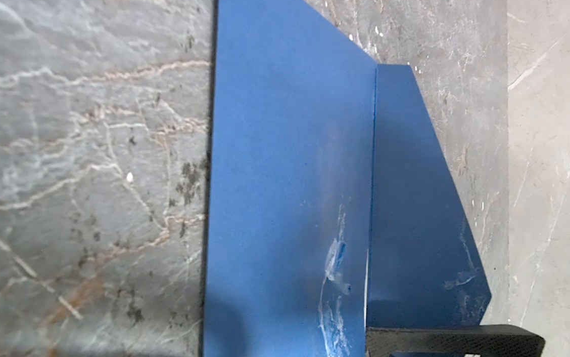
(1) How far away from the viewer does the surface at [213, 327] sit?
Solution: 3.7 inches
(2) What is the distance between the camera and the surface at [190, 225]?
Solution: 3.6 inches
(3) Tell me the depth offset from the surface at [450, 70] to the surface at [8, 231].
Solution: -10.1 inches
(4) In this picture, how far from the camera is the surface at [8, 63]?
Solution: 2.4 inches
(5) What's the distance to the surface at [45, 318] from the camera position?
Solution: 2.5 inches
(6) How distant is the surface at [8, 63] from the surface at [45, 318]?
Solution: 1.9 inches
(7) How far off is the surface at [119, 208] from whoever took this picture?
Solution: 3.0 inches
